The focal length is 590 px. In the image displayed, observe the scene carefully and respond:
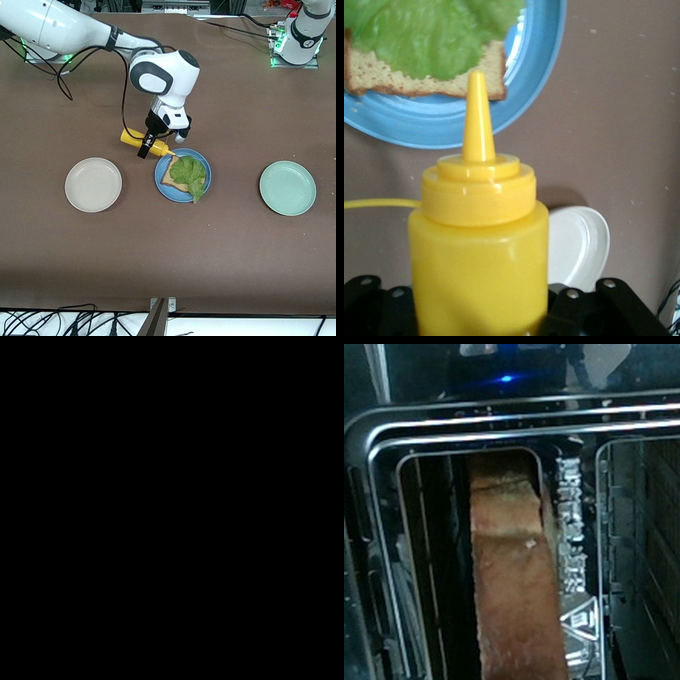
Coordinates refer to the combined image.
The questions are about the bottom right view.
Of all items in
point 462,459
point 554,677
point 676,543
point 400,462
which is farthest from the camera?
point 676,543

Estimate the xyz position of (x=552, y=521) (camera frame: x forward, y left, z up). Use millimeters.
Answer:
(158, -11, -2)

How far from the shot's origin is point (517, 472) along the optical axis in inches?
6.37

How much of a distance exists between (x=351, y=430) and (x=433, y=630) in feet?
0.212

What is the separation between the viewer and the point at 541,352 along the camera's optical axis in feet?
0.458

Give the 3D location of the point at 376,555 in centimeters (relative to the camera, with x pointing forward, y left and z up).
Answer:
(16.5, 3.6, -1.2)

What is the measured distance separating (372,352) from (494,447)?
3.7 centimetres

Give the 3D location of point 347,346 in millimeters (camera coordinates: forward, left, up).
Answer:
(140, 38, 39)

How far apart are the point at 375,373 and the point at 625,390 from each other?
0.199 feet

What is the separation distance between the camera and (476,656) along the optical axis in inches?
7.36

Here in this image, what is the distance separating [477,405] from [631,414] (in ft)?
0.127

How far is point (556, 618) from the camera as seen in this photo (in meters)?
0.132

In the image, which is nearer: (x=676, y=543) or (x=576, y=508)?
(x=576, y=508)

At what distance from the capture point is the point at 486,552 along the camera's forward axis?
143 millimetres

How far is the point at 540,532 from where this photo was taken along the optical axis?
150mm

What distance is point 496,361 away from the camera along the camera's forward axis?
140mm

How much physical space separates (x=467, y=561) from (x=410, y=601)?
2.3cm

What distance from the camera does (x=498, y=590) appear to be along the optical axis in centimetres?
13.5

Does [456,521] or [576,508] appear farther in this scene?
[456,521]

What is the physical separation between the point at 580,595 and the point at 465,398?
65 mm

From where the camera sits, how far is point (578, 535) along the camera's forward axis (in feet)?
0.528

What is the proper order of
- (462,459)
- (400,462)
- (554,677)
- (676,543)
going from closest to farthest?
1. (554,677)
2. (400,462)
3. (462,459)
4. (676,543)
